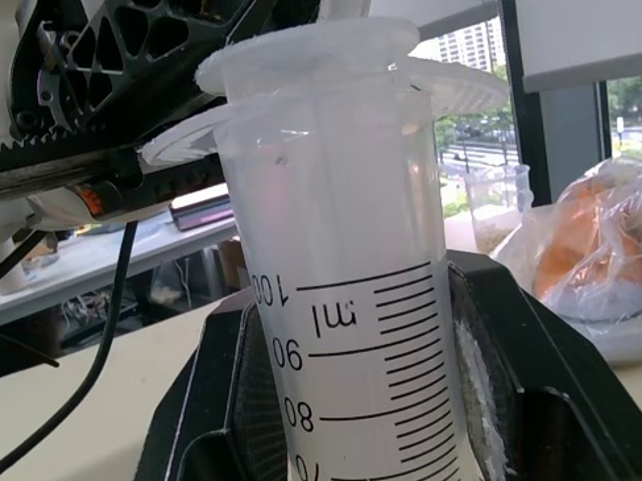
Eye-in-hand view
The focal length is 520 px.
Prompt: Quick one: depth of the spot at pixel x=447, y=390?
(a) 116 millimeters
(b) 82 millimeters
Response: b

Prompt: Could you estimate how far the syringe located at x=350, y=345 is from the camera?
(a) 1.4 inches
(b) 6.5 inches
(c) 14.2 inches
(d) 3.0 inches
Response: d

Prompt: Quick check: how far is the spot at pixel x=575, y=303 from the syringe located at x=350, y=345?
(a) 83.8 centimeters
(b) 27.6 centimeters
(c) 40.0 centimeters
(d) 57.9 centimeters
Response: b

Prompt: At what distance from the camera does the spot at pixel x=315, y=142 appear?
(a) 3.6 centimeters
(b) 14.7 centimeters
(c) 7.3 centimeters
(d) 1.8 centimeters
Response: c

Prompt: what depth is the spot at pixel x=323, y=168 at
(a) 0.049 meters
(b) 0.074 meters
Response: b

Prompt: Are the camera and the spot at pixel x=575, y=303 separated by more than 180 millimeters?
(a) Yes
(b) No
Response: a

